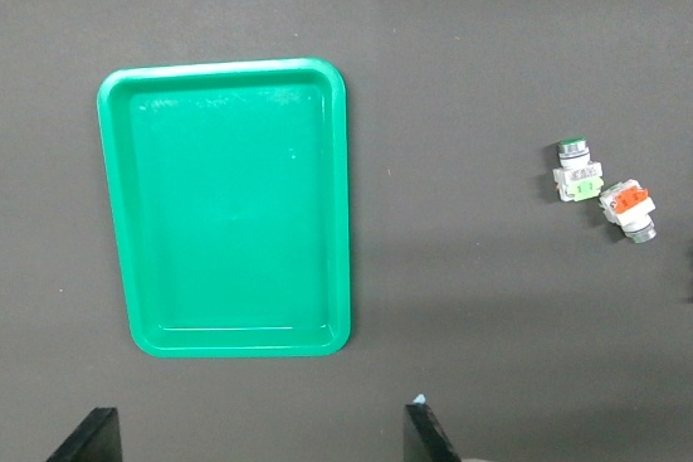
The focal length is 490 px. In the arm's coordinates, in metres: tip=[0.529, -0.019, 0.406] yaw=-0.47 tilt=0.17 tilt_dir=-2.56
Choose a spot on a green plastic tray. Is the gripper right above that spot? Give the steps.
Green plastic tray: at (224, 154)
Going straight down, the gripper lands at: (315, 225)
Offset right in the picture ≈ -0.101 m
Offset up in the picture ≈ 0.082 m
Picture right, in the arm's axes = (cos(yaw), sin(yaw)) = (cos(-0.47), sin(-0.47)) = (0.892, -0.453)
Picture up, in the arm's axes = (-sin(yaw), cos(yaw)) = (0.453, 0.892)
Move = offset right × picture right + offset up × picture up = -0.101 × (0.892, -0.453) + 0.082 × (0.453, 0.892) = (-0.053, 0.119) m
Goal = tip + move = (0.529, -0.019) + (-0.053, 0.119) = (0.476, 0.100) m
Length of the move = √((-0.053)² + 0.119²) = 0.130 m
Lined up (within 0.02 m)? 0.130 ≥ 0.02, so no
